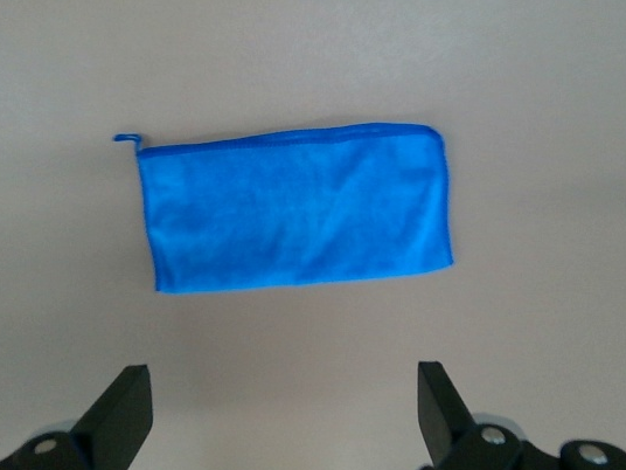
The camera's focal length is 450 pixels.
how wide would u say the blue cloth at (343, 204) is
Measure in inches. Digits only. 5.9
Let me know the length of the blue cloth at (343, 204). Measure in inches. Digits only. 11.4
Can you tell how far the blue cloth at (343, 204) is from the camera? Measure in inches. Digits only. 17.0
